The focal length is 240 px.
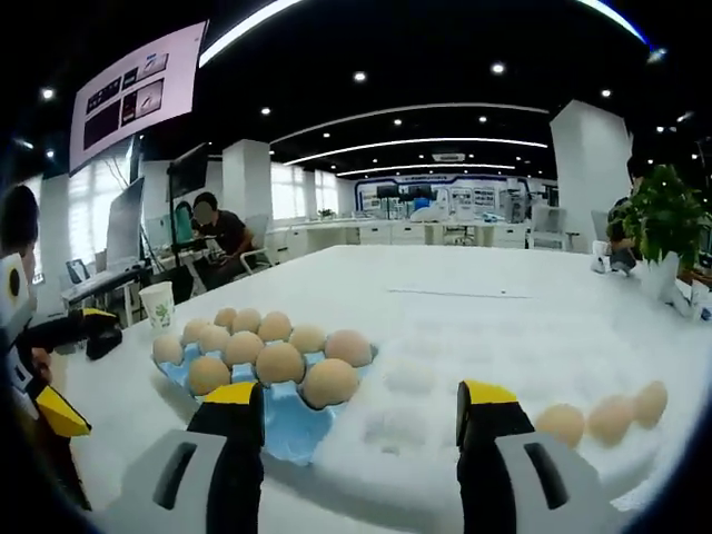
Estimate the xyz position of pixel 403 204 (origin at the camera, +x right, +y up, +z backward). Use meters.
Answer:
(1.077, 1.792, -5.601)

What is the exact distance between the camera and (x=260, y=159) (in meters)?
3.987

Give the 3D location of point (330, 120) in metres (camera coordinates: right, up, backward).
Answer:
(-0.536, 2.869, -3.630)

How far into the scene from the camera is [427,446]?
105 mm

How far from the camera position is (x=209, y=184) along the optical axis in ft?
13.652

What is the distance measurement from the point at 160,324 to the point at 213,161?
5579 millimetres

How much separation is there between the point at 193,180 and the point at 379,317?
1655mm

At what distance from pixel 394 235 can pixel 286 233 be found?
163.0cm

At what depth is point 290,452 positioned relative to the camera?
0.110 m

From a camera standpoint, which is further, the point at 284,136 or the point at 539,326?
the point at 284,136

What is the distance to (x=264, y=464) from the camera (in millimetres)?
117

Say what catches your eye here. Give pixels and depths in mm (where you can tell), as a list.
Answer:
- person (211, 228)
- paper cup (158, 304): 287 mm

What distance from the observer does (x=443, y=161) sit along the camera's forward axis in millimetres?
5113

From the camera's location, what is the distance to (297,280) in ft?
1.927

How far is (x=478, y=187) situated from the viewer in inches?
196.88

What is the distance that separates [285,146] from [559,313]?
19.424 feet

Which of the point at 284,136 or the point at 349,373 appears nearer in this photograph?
the point at 349,373

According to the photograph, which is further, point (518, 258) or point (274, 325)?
point (518, 258)
